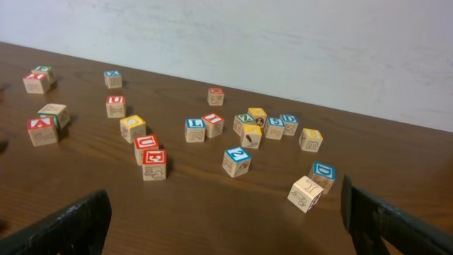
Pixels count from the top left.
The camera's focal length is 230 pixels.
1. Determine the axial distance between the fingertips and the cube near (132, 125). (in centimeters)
25.5
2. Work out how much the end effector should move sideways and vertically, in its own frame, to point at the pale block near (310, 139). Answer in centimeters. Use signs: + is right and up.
[+15.2, -12.1]
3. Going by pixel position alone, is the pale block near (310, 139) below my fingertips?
No.
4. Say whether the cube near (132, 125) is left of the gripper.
Yes.
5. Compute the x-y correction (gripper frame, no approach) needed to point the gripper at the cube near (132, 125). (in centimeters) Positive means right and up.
[-14.5, -7.6]
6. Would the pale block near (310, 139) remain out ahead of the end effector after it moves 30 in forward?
No.
